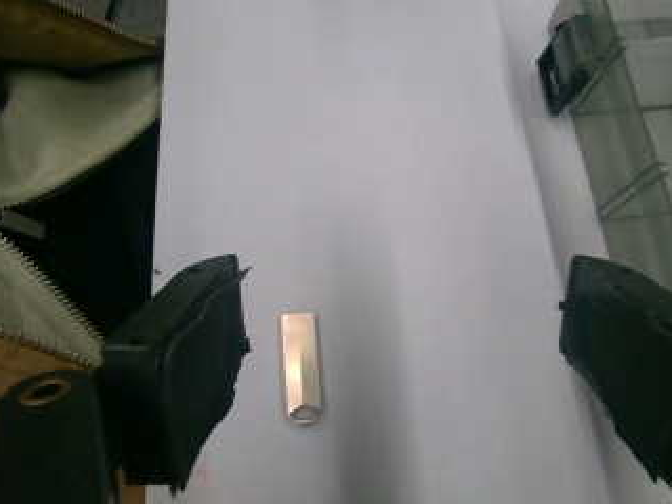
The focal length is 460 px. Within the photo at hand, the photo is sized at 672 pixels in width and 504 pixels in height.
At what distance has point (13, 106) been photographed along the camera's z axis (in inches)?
9.94

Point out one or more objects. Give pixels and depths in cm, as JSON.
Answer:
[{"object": "zipped jacket", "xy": [13, 158], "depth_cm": 22.9}, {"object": "stick", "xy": [301, 368], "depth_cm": 16.3}]

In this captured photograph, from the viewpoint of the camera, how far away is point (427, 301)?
0.555ft

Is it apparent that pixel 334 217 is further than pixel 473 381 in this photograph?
Yes

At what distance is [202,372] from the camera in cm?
7.7

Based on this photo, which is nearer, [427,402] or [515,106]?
[427,402]

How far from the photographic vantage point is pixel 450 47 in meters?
0.20

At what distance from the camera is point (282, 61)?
20.4 cm

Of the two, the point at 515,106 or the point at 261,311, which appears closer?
the point at 261,311

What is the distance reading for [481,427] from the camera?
155mm

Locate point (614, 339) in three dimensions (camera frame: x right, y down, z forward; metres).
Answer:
(0.049, 0.015, 0.077)

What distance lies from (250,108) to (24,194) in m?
0.11

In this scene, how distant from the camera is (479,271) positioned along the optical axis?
171 mm

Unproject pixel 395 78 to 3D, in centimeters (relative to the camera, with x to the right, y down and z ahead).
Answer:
(2.6, -7.6, 19.8)

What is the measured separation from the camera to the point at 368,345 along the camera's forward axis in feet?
0.54

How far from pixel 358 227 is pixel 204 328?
109 mm

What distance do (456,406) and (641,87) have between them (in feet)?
0.47
